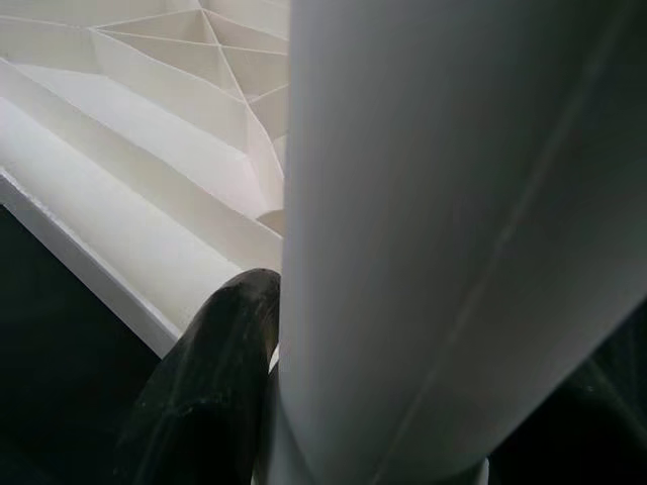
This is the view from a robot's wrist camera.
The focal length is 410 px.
The depth at the surface at x=239, y=338 is 6 cm.
Of the surface at x=331, y=456 and the surface at x=87, y=325, the one nearer the lens is the surface at x=331, y=456.
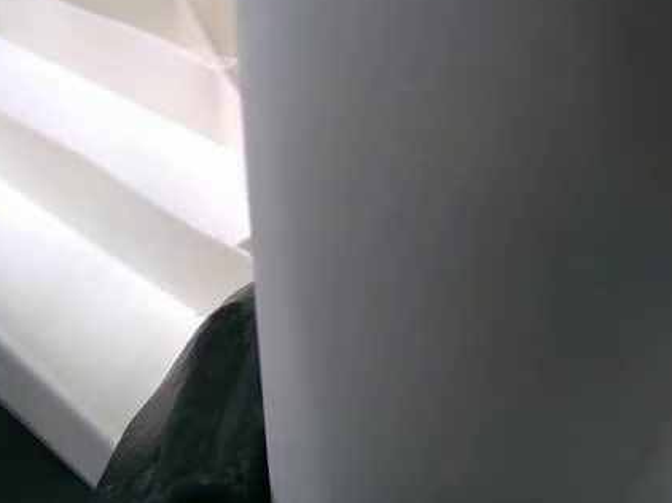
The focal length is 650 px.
The depth at the surface at x=394, y=215 is 5 cm.
Of the surface at x=218, y=314 and the surface at x=375, y=110, the one nearer the lens is the surface at x=375, y=110.
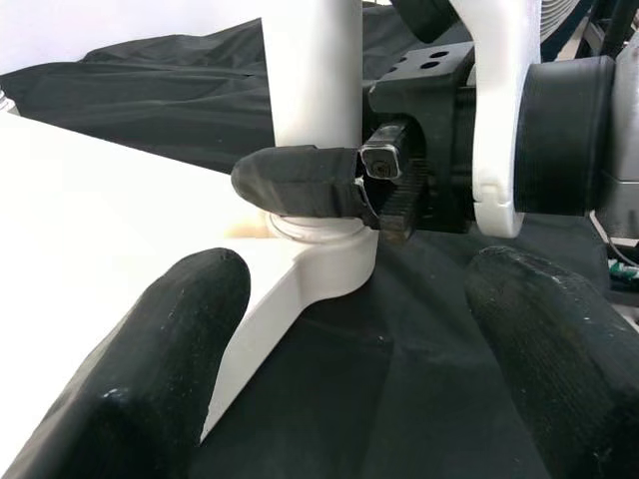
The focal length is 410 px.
The depth at the surface at x=556, y=343 is 7 cm.
Of the surface at x=532, y=33 and the surface at x=265, y=456, the one nearer the lens is the surface at x=532, y=33.
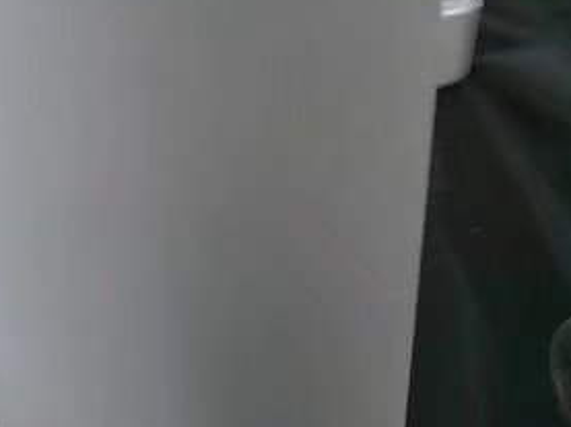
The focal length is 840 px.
The depth at the surface at x=310, y=234 is 6 cm.
Of the surface at x=559, y=376 and the surface at x=260, y=106, the one nearer the lens is the surface at x=260, y=106.
